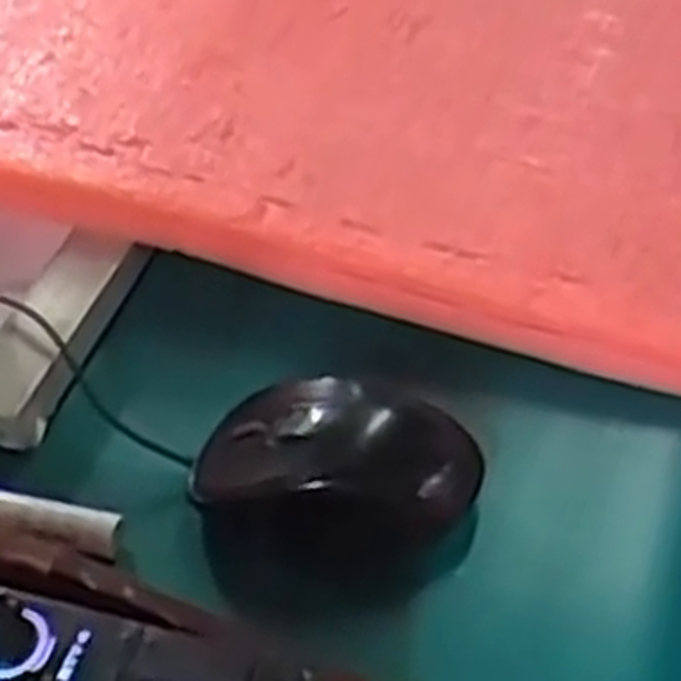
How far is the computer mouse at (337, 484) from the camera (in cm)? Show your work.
Endpoints: (190, 470), (485, 470)
Physical size: about 10.4 cm
Size in pixels = 485 - 190 = 295 px
Focal length: about 1250 px
Depth = focal length * physical size / size in pixels = 1250 * 10.4 / 295 = 44.1 cm
